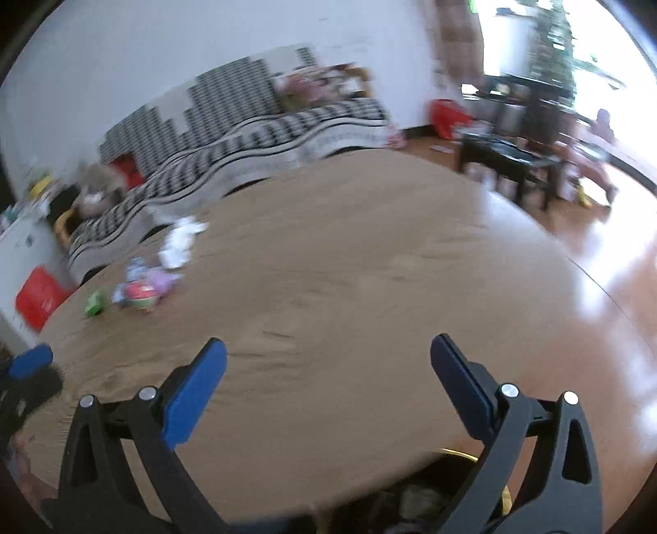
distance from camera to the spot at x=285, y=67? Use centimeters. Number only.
112.2
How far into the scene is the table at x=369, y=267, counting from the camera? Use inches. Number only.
10.2
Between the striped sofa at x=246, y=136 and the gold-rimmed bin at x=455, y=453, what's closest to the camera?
gold-rimmed bin
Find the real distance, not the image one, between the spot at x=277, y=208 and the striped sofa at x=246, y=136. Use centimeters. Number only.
69.8
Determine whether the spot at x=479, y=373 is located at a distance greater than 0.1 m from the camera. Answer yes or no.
No
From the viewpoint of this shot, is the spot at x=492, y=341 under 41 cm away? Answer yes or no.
Yes
